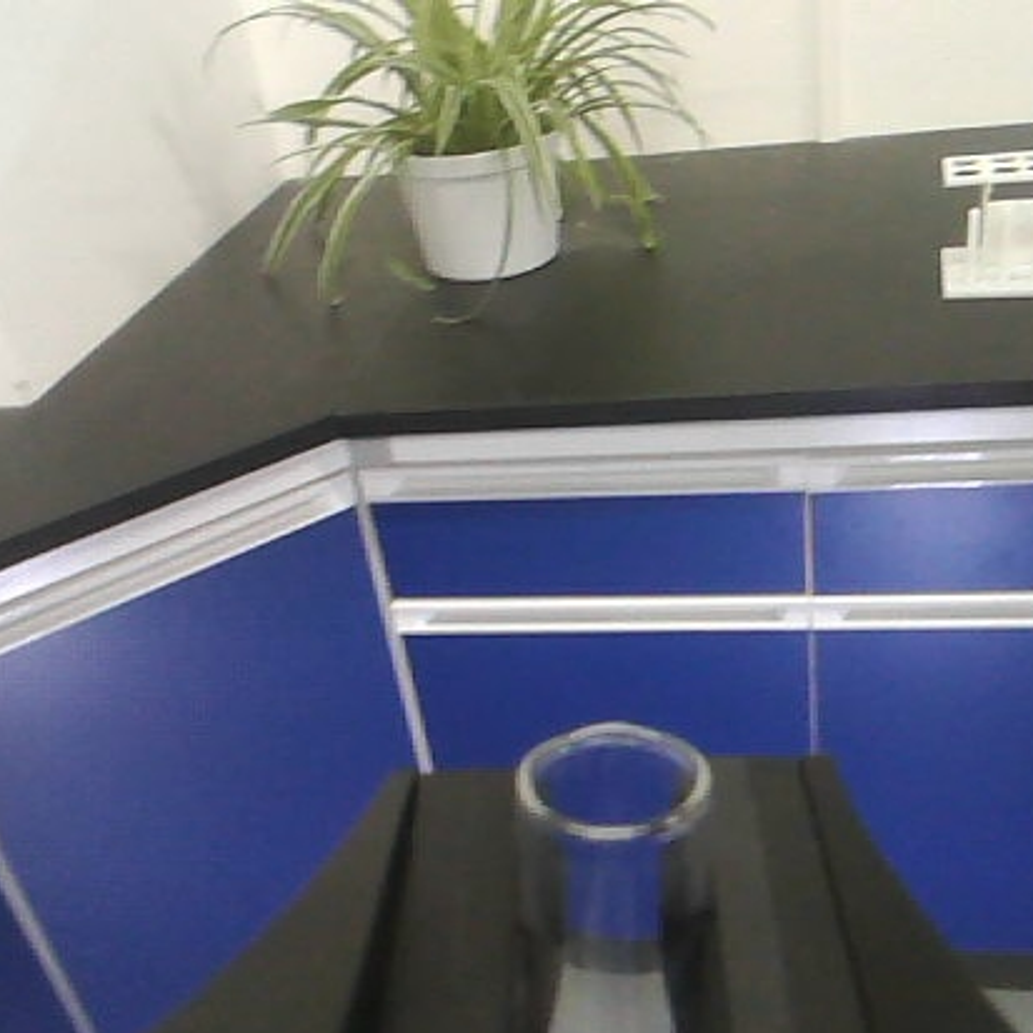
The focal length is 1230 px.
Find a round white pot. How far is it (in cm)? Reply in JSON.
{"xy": [476, 211], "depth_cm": 118.1}
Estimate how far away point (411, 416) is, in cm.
99.2
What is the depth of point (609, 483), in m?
1.030
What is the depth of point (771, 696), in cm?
113.4
